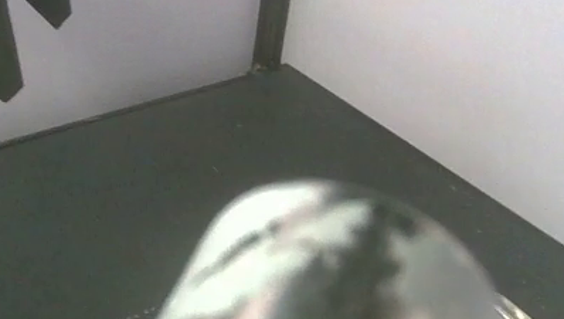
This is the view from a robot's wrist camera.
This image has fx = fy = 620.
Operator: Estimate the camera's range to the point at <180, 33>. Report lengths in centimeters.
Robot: 76.1 cm.
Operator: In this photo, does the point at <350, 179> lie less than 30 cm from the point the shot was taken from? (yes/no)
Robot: No.
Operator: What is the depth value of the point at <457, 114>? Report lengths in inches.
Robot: 26.6 in.
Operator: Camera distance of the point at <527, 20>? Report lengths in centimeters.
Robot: 58.8 cm.
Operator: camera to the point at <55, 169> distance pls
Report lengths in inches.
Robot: 22.9 in.
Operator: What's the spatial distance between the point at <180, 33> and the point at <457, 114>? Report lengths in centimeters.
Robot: 34.0 cm.
